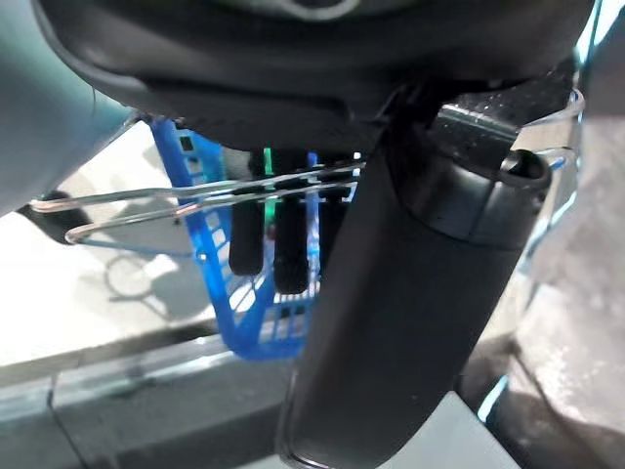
Which is closer to the camera if you compare pixel (57, 218) and pixel (160, 347)?
Answer: pixel (57, 218)
Pixel (179, 240) is how far from the camera? I need it in cm. Number only.
Answer: 62.4
So how far away from us is pixel (467, 388) in this picture? I need it in cm. Number only.
Answer: 75.5
